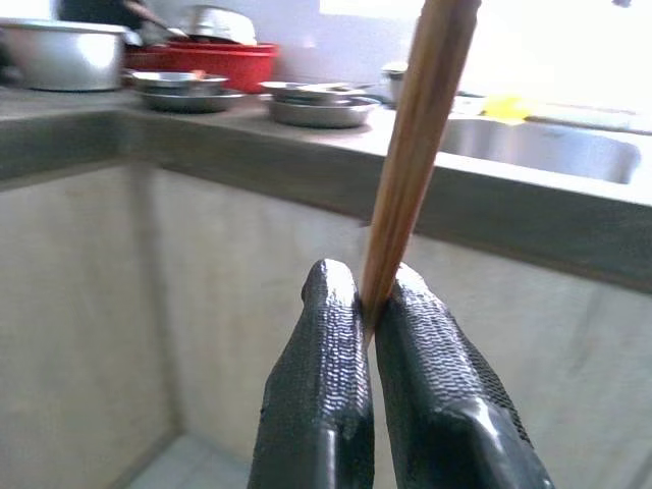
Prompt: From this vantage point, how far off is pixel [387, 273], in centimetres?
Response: Roughly 7.6 centimetres from the viewpoint.

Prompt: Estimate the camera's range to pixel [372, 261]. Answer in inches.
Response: Somewhere near 3.0 inches.

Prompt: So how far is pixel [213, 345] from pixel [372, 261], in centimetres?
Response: Roughly 79.8 centimetres in a straight line.

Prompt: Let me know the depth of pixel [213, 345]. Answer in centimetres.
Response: 81.0 centimetres from the camera.

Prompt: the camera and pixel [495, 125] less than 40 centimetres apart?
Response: no

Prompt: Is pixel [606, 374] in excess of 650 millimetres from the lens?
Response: no

